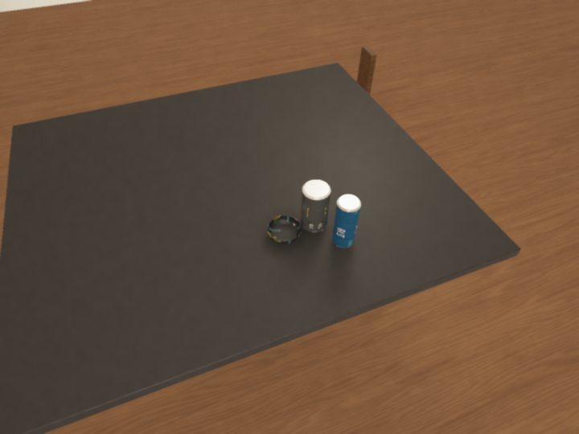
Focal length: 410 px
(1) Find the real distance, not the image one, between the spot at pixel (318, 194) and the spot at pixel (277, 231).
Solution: 0.150 metres
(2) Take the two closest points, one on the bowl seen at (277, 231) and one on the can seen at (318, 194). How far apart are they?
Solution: 0.009 metres
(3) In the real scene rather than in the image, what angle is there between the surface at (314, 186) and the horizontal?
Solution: 0°
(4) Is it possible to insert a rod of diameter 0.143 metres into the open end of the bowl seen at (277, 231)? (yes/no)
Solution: no
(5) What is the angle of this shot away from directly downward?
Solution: 42°
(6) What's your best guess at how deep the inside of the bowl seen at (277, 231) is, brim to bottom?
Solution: 0.021 metres
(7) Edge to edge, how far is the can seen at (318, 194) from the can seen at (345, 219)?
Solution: 0.028 metres
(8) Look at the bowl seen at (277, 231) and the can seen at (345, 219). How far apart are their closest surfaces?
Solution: 0.076 metres
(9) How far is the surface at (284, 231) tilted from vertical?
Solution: 90°
